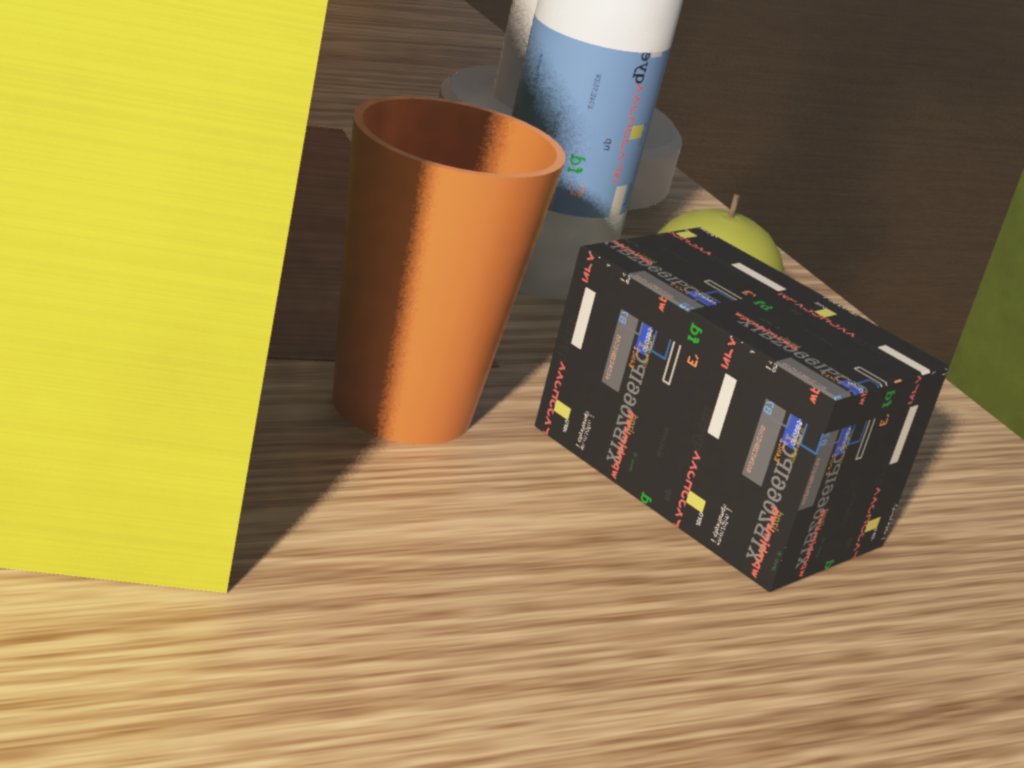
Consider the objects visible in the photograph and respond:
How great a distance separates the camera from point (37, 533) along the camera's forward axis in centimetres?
48.2

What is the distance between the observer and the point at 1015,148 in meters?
4.037

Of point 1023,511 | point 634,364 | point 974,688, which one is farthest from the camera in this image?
point 1023,511

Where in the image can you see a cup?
(433, 259)

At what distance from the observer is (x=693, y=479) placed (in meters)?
0.582

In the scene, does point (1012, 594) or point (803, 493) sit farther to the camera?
point (1012, 594)

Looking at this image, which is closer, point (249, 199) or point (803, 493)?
point (249, 199)

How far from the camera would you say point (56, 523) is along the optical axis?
18.94 inches

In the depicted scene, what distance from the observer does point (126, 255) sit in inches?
17.53

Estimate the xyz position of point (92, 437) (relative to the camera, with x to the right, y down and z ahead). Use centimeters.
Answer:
(-11.7, 1.5, 46.9)

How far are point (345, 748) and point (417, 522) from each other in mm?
120

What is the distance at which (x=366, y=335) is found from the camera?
23.08 inches

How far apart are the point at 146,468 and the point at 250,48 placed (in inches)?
4.95

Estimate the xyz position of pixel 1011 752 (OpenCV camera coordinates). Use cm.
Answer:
(15.2, 11.2, 51.5)

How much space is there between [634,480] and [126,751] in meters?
0.231

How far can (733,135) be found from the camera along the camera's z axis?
11.888 feet

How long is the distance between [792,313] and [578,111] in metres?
0.166

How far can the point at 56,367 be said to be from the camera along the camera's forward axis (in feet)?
1.503
